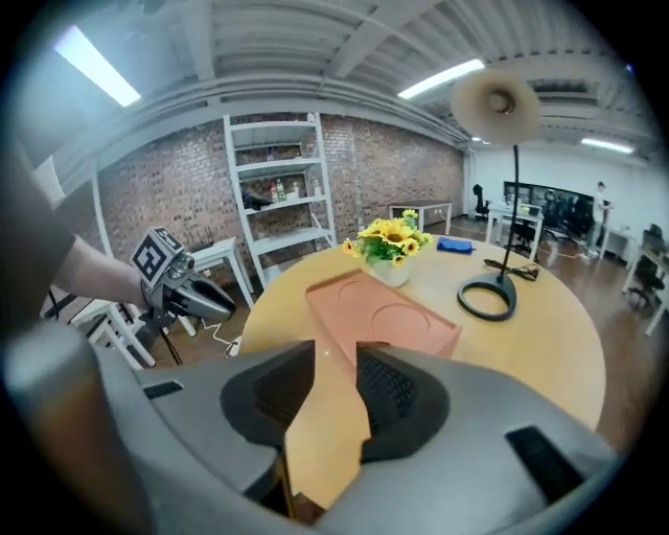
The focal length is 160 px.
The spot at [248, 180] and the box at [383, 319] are 2.3 meters apart.
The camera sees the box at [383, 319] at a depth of 0.2 meters.
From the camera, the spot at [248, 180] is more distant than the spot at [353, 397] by 1.6 meters.
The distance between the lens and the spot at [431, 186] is 3.3 meters.
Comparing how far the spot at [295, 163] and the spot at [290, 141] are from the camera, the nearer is the spot at [295, 163].
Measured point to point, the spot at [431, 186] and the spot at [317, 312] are 4.3 meters apart.
